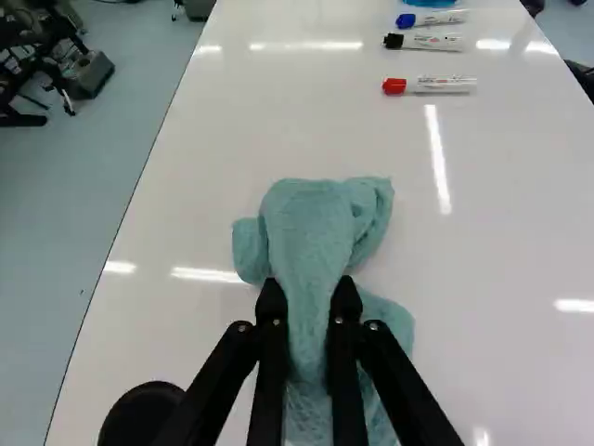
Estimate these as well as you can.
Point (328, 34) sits three hundred seventy-one millimetres from the camera.
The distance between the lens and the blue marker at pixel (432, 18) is three hundred sixty-six millimetres.
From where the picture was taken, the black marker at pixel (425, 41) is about three hundred thirty-one millimetres away.
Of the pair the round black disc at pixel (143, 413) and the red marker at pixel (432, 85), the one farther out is the red marker.
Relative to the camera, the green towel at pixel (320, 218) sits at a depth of one hundred fifty-five millimetres.
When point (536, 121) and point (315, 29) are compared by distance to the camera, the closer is point (536, 121).
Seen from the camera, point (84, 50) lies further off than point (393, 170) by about one thousand two hundred seventy-one millimetres.
